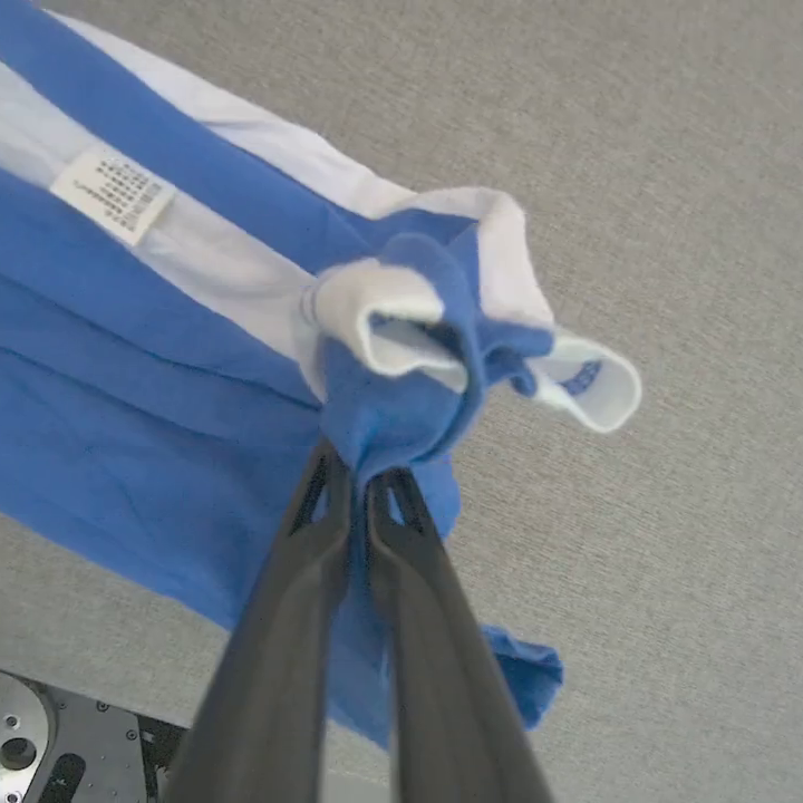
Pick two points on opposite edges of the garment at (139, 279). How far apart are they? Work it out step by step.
True size ≈ 15.5 cm
Edge pixels: (38, 531), (216, 91)
Apparent size = sqrt((216 - 38)^2 + (531 - 91)^2) = 475 px
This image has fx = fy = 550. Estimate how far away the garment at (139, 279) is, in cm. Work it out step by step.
Depth = focal length * true size / apparent size = 550 * 15.5 / 475 = 17.9 cm
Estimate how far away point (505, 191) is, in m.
0.203
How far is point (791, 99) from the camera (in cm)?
22.5
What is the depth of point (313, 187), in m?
0.180
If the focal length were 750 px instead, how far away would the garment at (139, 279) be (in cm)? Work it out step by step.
Depth = focal length * true size / apparent size = 750 * 15.5 / 475 = 24.5 cm
